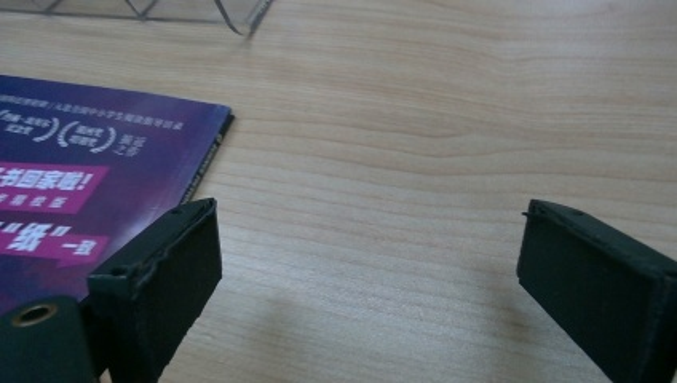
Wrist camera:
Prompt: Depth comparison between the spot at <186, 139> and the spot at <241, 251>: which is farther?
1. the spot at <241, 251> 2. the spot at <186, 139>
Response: 2.

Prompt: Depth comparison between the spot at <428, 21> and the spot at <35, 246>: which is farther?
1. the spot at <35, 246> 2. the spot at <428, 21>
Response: 2.

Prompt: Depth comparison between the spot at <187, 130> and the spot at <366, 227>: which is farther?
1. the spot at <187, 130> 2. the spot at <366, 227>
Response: 1.

